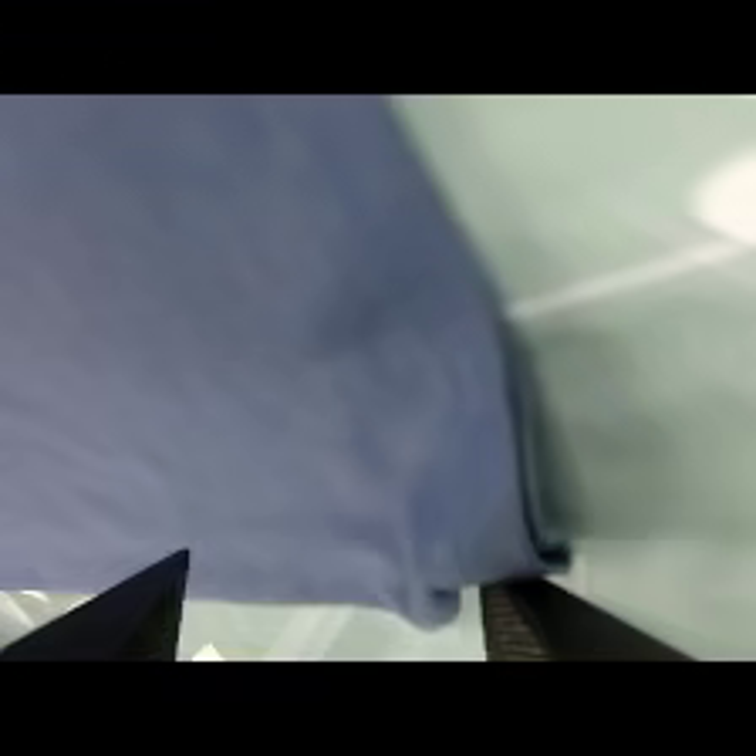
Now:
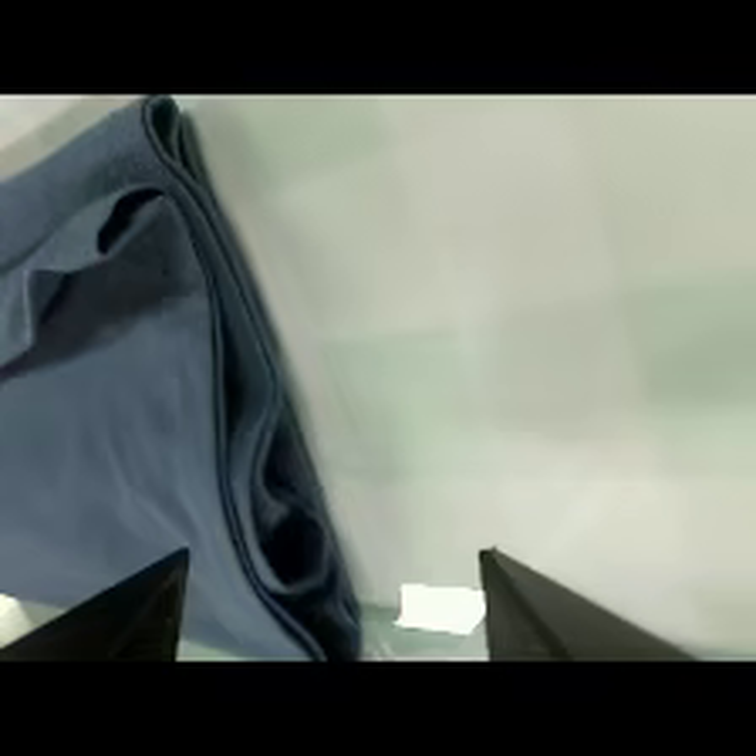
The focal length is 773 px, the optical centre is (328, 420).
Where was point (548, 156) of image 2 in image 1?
out of view
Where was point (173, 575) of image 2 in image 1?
on the gripper
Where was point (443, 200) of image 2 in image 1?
out of view
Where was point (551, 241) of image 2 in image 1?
out of view
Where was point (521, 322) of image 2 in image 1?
out of view
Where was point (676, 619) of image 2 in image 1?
out of view
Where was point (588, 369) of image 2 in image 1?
out of view
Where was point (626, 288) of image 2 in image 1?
out of view
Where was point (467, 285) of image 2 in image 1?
out of view
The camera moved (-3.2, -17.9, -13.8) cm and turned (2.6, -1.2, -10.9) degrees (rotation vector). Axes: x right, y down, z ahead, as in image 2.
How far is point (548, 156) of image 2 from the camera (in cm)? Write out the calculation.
Same point in image 1: out of view, so can't triangulate
Depth ≈ 15.3 cm
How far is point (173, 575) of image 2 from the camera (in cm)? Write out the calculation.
Same point in image 1: it moves with the camera, so can't triangulate
Depth ≈ 17.8 cm
